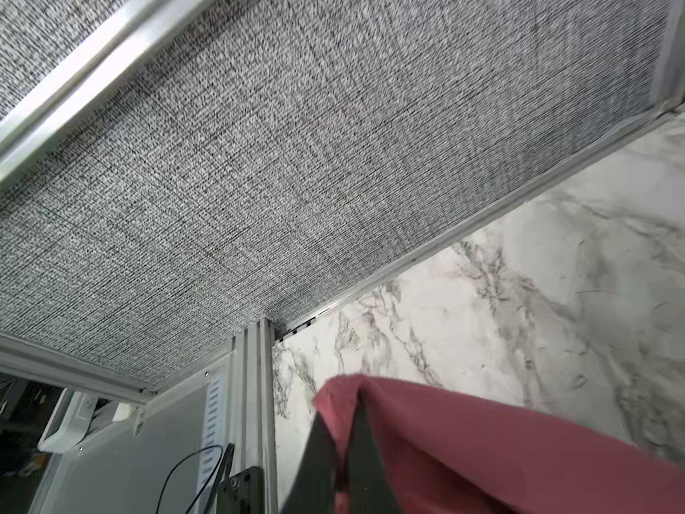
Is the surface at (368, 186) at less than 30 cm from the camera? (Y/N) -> N.
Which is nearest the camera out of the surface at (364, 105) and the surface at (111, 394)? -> surface at (364, 105)
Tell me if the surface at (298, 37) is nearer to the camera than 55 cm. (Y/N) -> Y.
